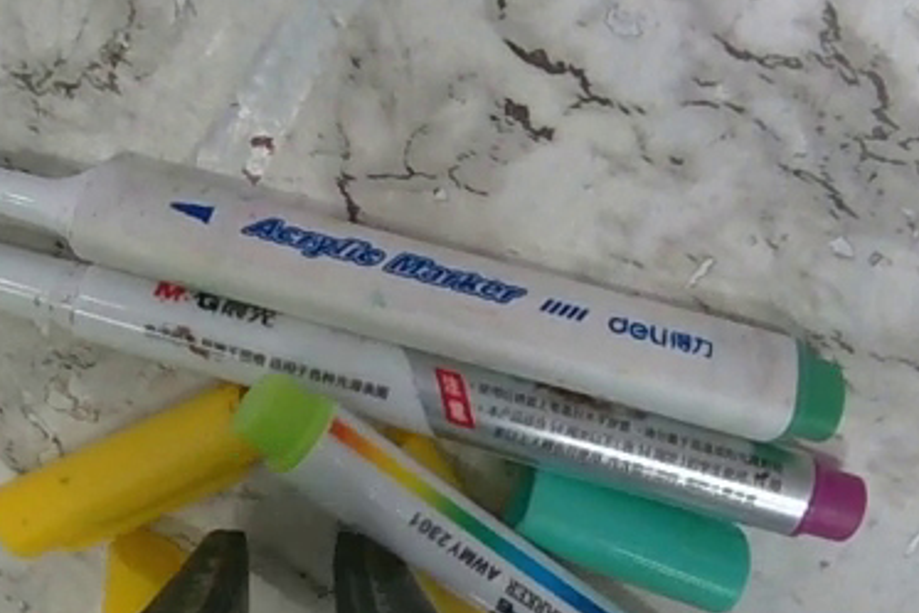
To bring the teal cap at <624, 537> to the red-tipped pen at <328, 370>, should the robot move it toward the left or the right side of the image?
left
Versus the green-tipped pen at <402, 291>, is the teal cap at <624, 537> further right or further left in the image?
right
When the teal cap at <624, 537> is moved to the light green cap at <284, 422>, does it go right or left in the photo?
left
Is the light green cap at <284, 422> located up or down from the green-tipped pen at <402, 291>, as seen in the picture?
down
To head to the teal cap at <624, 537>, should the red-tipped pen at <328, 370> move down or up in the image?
down
